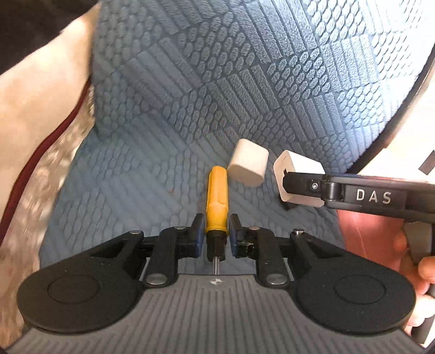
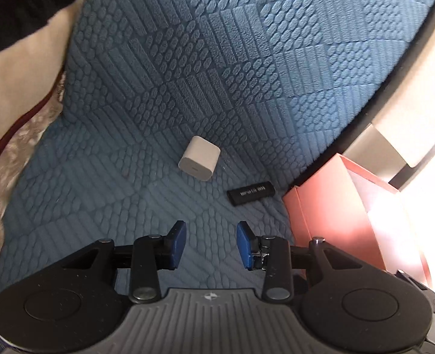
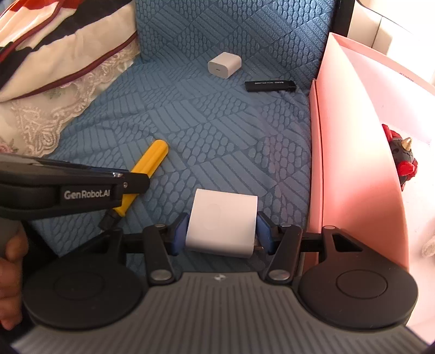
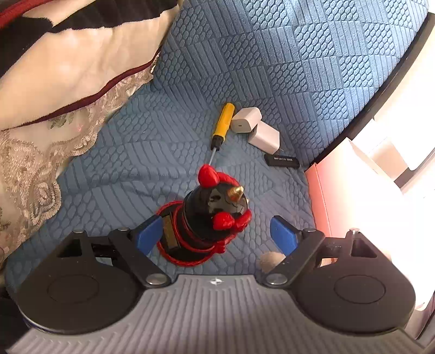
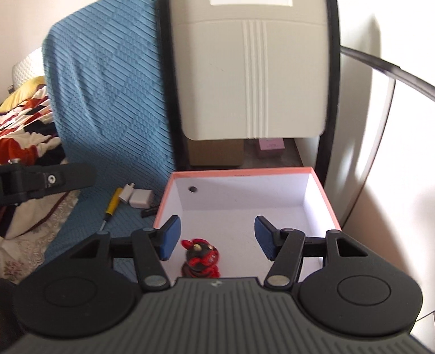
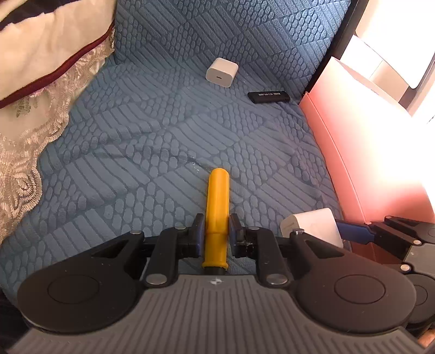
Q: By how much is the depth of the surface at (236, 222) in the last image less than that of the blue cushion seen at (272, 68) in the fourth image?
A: 16.9 cm
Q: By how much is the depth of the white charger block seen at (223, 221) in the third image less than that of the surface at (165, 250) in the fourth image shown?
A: 5.6 cm
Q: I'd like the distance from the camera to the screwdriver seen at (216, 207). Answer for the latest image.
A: about 16.5 cm
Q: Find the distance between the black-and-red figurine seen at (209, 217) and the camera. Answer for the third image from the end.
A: about 15.0 cm
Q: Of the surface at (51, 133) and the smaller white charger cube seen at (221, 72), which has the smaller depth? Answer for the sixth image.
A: the surface at (51, 133)
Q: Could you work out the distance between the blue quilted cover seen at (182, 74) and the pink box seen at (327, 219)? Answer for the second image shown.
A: about 25.5 cm
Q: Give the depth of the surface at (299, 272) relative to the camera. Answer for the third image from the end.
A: about 6.5 cm
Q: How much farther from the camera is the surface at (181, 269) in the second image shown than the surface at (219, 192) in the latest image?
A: 3.3 cm
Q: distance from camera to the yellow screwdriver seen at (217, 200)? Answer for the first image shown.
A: about 16.1 cm
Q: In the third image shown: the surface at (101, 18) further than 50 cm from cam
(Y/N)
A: N
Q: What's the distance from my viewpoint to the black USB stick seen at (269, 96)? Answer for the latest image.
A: about 31.7 cm
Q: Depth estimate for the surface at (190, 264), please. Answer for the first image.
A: about 16.6 cm
